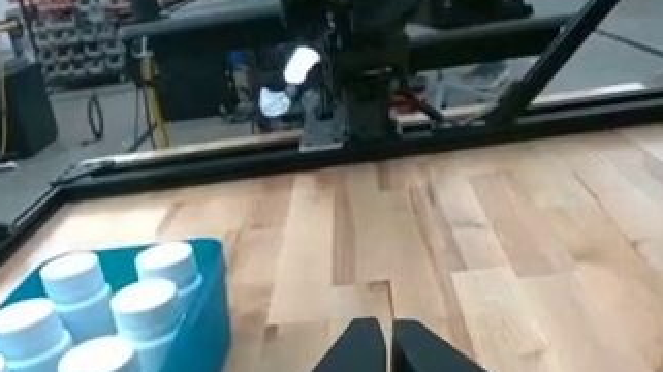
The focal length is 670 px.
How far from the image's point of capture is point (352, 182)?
0.689 m

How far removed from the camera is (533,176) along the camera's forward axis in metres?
0.630

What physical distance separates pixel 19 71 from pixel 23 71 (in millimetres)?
31

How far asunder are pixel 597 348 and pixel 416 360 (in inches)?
13.24

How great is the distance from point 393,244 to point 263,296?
11.5 cm

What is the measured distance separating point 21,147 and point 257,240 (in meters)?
3.631

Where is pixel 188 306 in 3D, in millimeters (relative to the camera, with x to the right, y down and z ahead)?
(-82, 69, 379)

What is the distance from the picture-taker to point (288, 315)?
0.469 meters

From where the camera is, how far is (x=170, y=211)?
683mm

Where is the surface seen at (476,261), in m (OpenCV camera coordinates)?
(0.107, 0.056, 0.494)

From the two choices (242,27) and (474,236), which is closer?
(474,236)

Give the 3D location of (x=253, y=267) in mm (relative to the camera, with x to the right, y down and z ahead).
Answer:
(-64, 67, 543)

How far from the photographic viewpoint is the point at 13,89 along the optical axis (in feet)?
12.201

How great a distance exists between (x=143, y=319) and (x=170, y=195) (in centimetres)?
40.0

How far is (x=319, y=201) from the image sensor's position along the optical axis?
65.0 cm

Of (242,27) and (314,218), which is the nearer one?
(314,218)

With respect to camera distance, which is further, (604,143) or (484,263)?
(604,143)

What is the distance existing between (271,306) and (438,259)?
0.132 metres

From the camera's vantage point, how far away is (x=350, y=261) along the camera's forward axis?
526 mm

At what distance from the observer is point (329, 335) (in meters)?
0.437

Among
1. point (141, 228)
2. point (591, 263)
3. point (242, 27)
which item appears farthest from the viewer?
point (242, 27)

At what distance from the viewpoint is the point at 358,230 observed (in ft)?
1.898

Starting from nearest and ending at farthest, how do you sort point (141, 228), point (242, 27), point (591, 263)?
point (591, 263) → point (141, 228) → point (242, 27)
